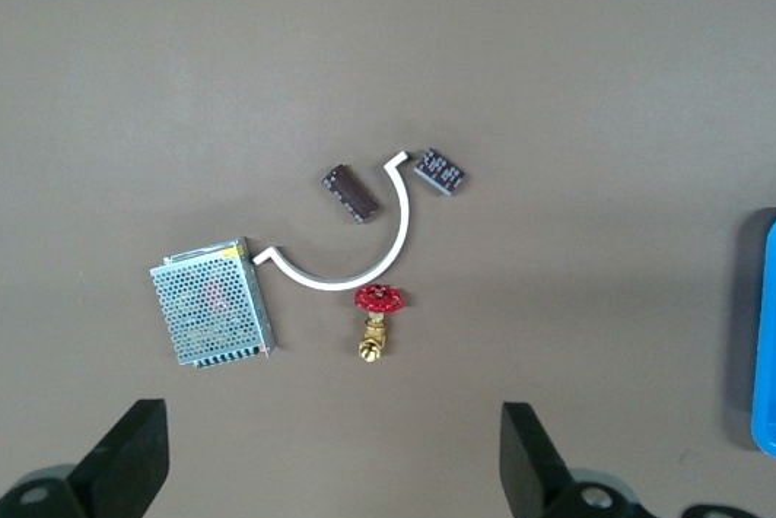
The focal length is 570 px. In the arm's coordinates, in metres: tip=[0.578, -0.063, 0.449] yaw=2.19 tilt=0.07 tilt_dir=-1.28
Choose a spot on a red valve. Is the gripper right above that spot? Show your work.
Red valve: at (375, 299)
Going straight down, the gripper lands at: (389, 249)
Error right in the image ≈ -0.014 m
Error up in the image ≈ -0.049 m
Image right, in the arm's axes = (cos(yaw), sin(yaw)) = (cos(2.19), sin(2.19)) = (-0.580, 0.814)
Image up, in the arm's axes = (-sin(yaw), cos(yaw)) = (-0.814, -0.580)
Move = error right × image right + error up × image up = -0.014 × (-0.580, 0.814) + (-0.049) × (-0.814, -0.580) = (0.048, 0.017) m
Target = tip + move = (0.578, -0.063) + (0.048, 0.017) = (0.626, -0.046) m
Length of the move = √(0.048² + 0.017²) = 0.051 m
Lined up (within 0.02 m)? 0.051 ≥ 0.02, so no
